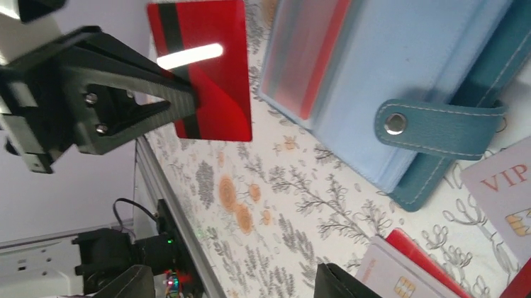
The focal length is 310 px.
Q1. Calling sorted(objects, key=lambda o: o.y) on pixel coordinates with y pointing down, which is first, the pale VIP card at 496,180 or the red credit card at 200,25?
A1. The red credit card.

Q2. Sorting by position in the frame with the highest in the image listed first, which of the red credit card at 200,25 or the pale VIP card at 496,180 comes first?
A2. The red credit card.

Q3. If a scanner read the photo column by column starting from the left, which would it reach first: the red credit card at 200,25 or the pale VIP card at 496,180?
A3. The red credit card.

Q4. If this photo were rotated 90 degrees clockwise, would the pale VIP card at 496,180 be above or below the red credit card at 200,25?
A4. Below.

